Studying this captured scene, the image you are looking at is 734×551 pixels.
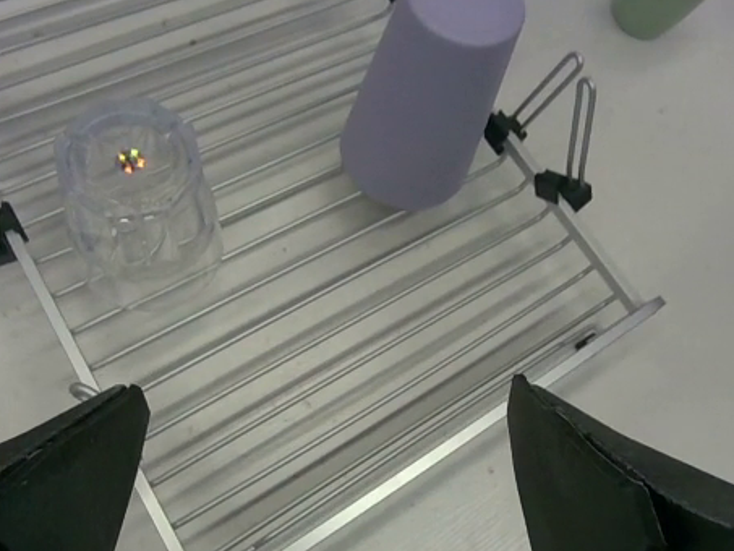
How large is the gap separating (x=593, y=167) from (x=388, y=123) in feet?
0.77

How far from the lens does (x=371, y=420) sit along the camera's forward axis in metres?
0.40

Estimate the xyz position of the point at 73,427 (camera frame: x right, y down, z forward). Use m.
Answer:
(-0.050, 0.026, 0.105)

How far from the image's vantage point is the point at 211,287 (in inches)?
16.20

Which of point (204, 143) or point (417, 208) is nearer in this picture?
point (417, 208)

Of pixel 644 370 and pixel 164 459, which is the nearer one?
pixel 164 459

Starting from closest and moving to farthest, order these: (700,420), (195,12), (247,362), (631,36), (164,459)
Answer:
(164,459), (247,362), (700,420), (195,12), (631,36)

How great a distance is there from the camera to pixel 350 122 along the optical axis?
0.39 meters

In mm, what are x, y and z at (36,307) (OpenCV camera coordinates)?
(-204, 20, 384)

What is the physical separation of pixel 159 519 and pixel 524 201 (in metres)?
0.34

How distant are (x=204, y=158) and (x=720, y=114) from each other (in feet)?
1.45

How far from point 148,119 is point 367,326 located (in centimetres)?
19.3

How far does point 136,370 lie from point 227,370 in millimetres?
55

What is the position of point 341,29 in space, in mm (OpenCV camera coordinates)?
(-21, -195, 515)

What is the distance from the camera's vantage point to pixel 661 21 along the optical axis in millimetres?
560

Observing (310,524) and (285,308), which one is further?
(285,308)

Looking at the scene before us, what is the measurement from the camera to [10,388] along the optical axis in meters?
0.36

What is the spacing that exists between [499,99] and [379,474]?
12.24 inches

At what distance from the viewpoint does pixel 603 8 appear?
1.921 feet

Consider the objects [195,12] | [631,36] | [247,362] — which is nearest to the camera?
[247,362]

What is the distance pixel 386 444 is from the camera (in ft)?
1.29

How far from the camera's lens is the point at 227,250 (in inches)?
16.70

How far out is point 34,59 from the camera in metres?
0.45
